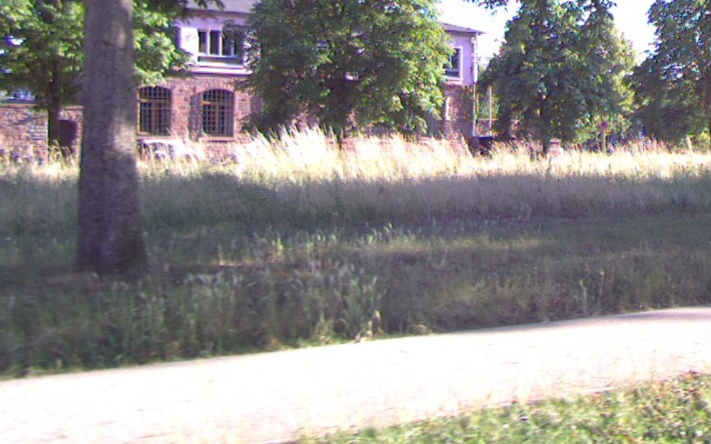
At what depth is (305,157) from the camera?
21867 millimetres

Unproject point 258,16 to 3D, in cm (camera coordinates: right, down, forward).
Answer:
(-343, -726, 3202)

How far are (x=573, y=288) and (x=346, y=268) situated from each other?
2087mm

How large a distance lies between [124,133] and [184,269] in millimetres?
1229

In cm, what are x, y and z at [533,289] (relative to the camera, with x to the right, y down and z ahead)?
(154, 57, 732)

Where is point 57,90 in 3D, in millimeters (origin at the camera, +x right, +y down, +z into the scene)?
(-9818, -4341, 30974)

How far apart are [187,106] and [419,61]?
57.4 ft

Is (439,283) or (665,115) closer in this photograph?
(439,283)

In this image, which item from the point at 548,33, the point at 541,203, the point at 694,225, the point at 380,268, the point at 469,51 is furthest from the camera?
the point at 469,51

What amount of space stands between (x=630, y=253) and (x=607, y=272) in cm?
96

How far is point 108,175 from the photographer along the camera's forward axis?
7.56m

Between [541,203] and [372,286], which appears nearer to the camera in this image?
[372,286]

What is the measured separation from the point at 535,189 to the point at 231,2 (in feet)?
116

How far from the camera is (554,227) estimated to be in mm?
10196

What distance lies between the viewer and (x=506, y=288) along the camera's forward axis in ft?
24.3

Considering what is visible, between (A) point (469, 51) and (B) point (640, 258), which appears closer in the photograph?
(B) point (640, 258)

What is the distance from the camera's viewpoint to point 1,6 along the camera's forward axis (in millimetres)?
27208

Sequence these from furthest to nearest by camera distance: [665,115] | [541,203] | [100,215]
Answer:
[665,115]
[541,203]
[100,215]

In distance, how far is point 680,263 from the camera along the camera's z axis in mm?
8240

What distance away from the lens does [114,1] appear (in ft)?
24.7

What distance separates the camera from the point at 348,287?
269 inches

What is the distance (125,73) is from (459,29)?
44147 millimetres

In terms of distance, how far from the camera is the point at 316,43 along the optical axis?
1367 inches
